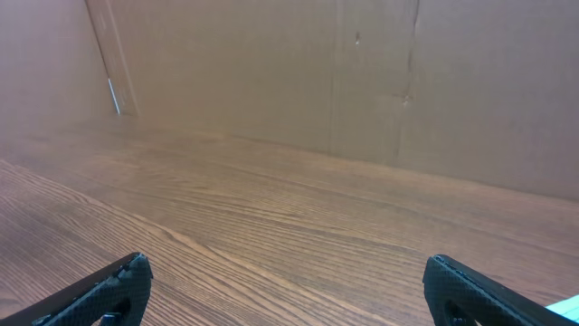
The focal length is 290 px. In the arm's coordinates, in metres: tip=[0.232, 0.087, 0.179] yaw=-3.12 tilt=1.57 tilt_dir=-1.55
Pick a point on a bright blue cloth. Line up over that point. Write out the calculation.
Bright blue cloth: at (564, 306)
Where the gripper would land: below the picture
Error right in the picture ≈ 0.286 m
Error up in the picture ≈ 0.140 m
Picture right, in the arm's axes = (cos(yaw), sin(yaw)) = (cos(-3.12), sin(-3.12)) = (-1.000, -0.022)
Picture up, in the arm's axes = (-sin(yaw), cos(yaw)) = (0.022, -1.000)
Move = error right * picture right + error up * picture up = 0.286 * (-1.000, -0.022) + 0.140 * (0.022, -1.000) = (-0.283, -0.146) m
Goal = tip + move = (0.232, 0.087) + (-0.283, -0.146) = (-0.051, -0.059) m
Length of the move = sqrt((-0.283)^2 + (-0.146)^2) = 0.318 m
Already lined up (within 0.02 m)? 0.318 >= 0.02, so no
